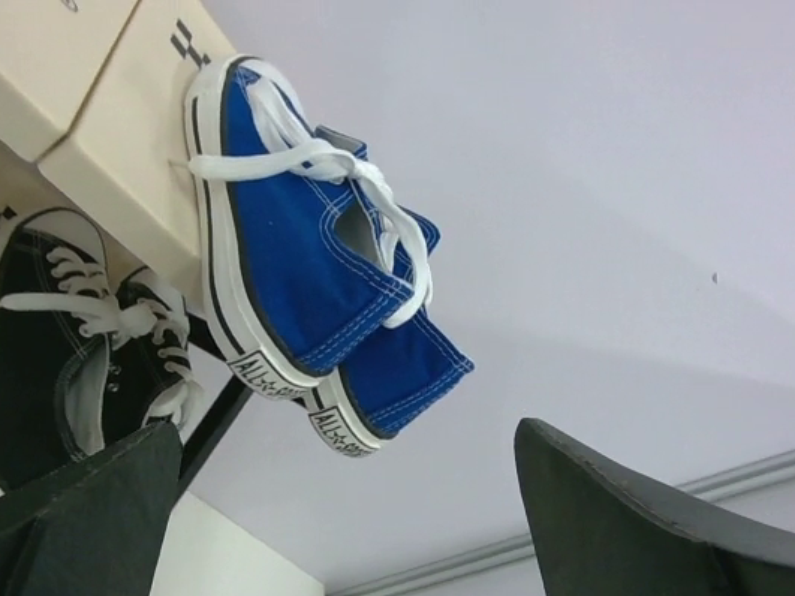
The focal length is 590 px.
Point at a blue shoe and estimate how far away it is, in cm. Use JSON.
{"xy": [301, 285], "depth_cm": 23.7}
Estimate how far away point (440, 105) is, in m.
0.470
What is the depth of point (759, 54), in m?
0.443
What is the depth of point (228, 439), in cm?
76.4
